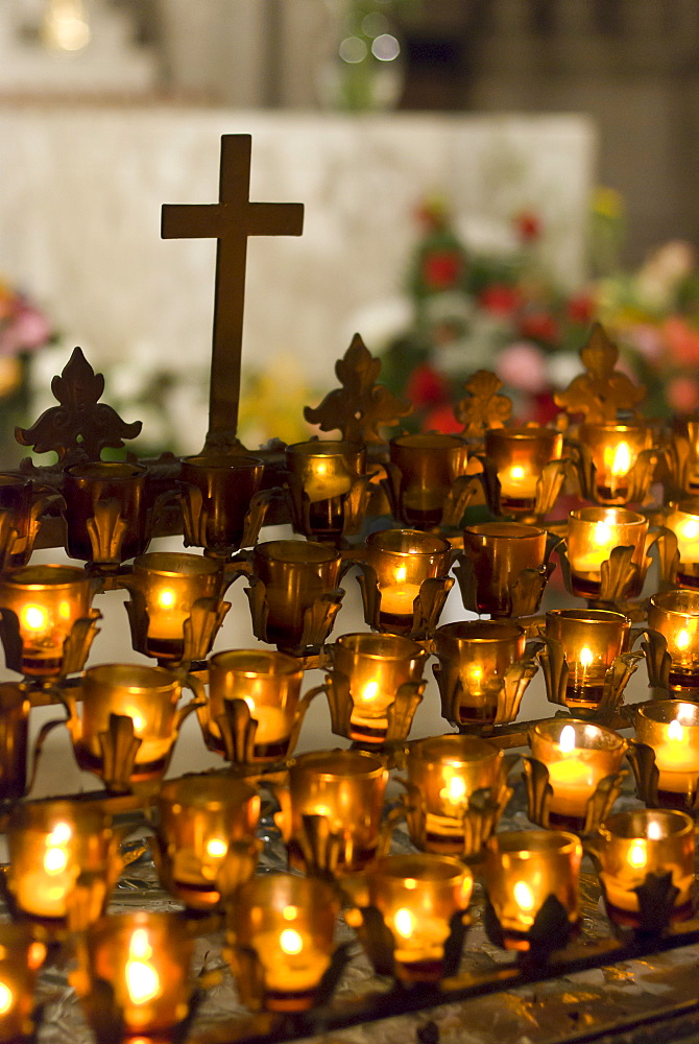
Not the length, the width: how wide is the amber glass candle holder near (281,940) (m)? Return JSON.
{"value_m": 0.05}

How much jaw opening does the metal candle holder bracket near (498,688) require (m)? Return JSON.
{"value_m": 0.06}

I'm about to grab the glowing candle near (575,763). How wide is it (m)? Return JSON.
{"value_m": 0.06}

